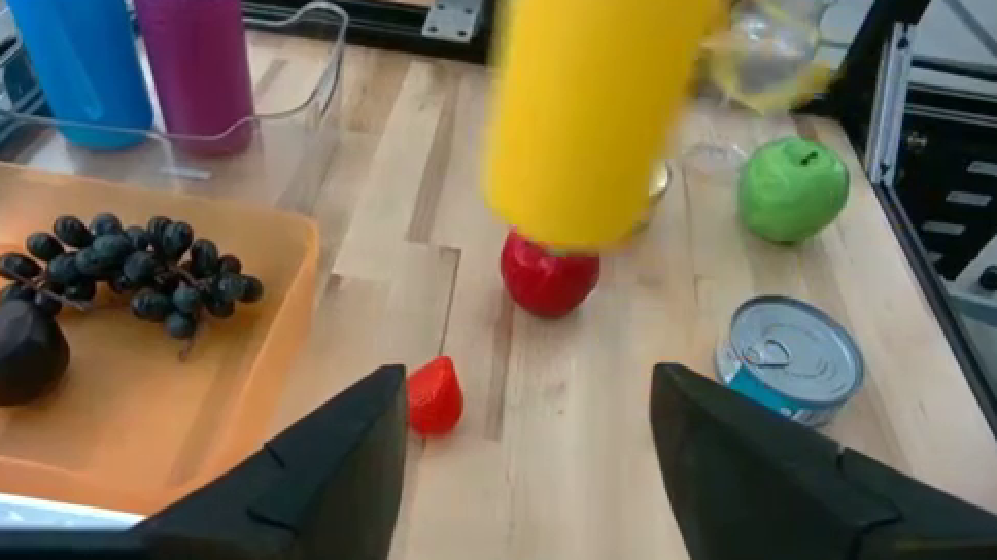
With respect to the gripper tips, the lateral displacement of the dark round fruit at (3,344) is 0.256 m to the left.
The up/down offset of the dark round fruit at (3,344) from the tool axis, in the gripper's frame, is 0.098 m down.
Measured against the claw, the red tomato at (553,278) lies right.
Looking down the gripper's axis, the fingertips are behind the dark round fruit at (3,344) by 0.213 m.
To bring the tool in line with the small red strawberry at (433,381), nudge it left.
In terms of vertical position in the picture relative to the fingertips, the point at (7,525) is further down.
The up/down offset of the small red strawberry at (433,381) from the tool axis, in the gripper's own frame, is 0.130 m down.
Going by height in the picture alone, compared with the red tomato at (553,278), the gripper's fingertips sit lower.
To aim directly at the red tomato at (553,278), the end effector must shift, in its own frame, down.
